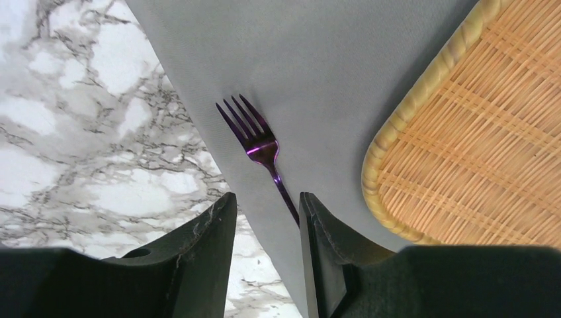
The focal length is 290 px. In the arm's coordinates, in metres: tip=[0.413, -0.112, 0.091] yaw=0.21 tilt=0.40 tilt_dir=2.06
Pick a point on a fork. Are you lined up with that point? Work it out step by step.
Fork: at (256, 137)
Where the gripper would land: (283, 145)
Gap right in the image ≈ -0.018 m
Gap up in the image ≈ 0.007 m
Image right, in the arm's axes = (cos(yaw), sin(yaw)) = (cos(0.21), sin(0.21)) = (0.978, 0.208)
Image up, in the arm's axes = (-sin(yaw), cos(yaw)) = (-0.208, 0.978)
Move = gap right × image right + gap up × image up = -0.018 × (0.978, 0.208) + 0.007 × (-0.208, 0.978) = (-0.019, 0.003) m
New position = tip + move = (0.413, -0.112) + (-0.019, 0.003) = (0.394, -0.109) m
Distance to move = √((-0.019)² + 0.003²) = 0.019 m
Lined up (within 0.02 m)? 0.019 < 0.02, so yes
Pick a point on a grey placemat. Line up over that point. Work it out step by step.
Grey placemat: at (324, 59)
Where the gripper would land: (283, 145)
Gap right in the image ≈ 0.026 m
Gap up in the image ≈ 0.060 m
Image right, in the arm's axes = (cos(yaw), sin(yaw)) = (cos(0.21), sin(0.21)) = (0.978, 0.208)
Image up, in the arm's axes = (-sin(yaw), cos(yaw)) = (-0.208, 0.978)
Move = gap right × image right + gap up × image up = 0.026 × (0.978, 0.208) + 0.060 × (-0.208, 0.978) = (0.013, 0.064) m
New position = tip + move = (0.413, -0.112) + (0.013, 0.064) = (0.426, -0.048) m
Distance to move = √(0.013² + 0.064²) = 0.065 m
Lined up before moving (within 0.02 m)? 0.065 ≥ 0.02, so no
